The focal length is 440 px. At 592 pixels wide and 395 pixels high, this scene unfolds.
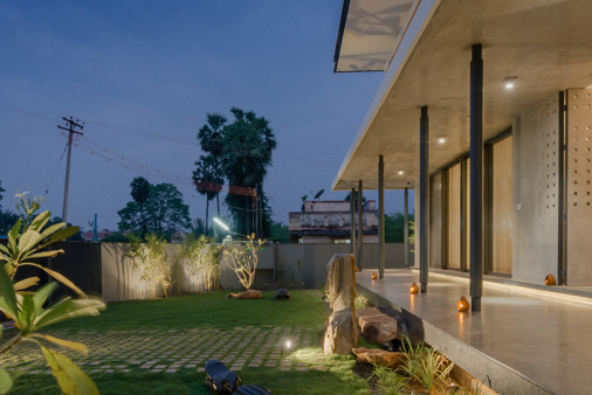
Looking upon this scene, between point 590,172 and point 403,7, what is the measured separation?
4308mm

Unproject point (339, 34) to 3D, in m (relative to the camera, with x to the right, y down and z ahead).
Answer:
(0.82, -3.14, 9.32)

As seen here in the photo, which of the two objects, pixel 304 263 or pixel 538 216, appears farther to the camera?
pixel 304 263

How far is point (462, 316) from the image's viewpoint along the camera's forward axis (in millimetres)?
4146

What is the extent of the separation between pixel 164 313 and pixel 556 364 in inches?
318

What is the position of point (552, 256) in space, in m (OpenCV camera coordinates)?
(3.60, 0.89, 6.42)

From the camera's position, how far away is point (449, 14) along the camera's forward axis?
3.96 metres

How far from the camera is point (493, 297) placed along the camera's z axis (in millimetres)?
5940

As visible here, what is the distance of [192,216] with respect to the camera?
63.7 meters

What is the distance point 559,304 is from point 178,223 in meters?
48.2

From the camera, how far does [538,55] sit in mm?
5069

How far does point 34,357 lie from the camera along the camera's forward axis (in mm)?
5002

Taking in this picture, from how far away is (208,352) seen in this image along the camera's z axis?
5.27m

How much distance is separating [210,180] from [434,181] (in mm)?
21246

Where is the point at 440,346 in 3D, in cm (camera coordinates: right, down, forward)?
(115, 122, 348)

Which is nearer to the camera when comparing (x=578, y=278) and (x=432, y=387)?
(x=432, y=387)

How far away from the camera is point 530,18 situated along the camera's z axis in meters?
4.14

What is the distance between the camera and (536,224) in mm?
6912

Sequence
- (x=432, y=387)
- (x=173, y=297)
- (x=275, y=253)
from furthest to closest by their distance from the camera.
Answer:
(x=275, y=253) → (x=173, y=297) → (x=432, y=387)

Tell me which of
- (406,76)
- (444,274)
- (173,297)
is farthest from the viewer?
(173,297)

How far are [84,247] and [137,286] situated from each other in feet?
7.08

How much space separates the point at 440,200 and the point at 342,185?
9.26 feet
